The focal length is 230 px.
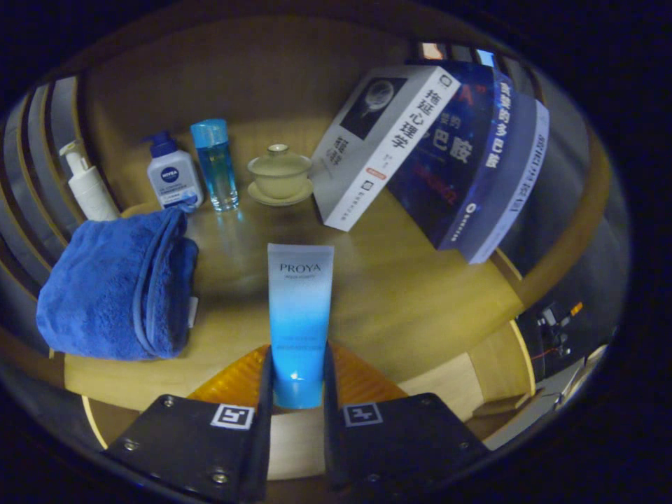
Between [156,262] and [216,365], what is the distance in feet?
0.340

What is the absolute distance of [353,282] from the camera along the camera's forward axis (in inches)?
8.37

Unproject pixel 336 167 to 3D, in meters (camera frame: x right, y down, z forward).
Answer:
(0.003, -0.113, 0.251)

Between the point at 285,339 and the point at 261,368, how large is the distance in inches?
0.96

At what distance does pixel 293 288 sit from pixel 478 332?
0.192 metres

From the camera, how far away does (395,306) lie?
0.647 ft

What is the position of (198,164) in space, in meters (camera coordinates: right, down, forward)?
(-0.188, -0.146, 0.260)

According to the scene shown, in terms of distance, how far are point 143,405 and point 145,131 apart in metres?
0.378

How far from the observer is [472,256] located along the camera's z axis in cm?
24.3

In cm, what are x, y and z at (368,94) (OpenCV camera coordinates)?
(5.1, -22.3, 21.6)

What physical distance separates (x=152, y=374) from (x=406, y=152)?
321 mm

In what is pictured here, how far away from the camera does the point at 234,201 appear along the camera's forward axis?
27.7 centimetres

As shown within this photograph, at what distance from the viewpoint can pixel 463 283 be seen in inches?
8.86

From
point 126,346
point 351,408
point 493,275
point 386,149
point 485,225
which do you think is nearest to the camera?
point 351,408

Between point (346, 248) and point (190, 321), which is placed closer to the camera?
point (190, 321)

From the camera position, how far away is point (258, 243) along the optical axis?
23.8 cm

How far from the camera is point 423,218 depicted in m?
0.278

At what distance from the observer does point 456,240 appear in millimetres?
249

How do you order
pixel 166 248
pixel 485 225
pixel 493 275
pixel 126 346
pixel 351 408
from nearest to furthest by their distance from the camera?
1. pixel 351 408
2. pixel 126 346
3. pixel 166 248
4. pixel 485 225
5. pixel 493 275

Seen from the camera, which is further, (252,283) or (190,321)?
(252,283)

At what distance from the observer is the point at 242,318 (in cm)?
17.1

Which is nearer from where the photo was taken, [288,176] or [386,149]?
[386,149]

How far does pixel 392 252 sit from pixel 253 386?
20.4 cm
